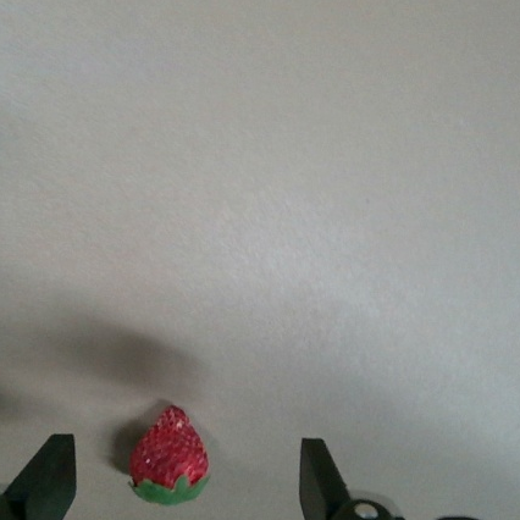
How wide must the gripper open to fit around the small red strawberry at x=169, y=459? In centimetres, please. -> 3.1
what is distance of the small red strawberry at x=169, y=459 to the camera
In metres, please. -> 0.182
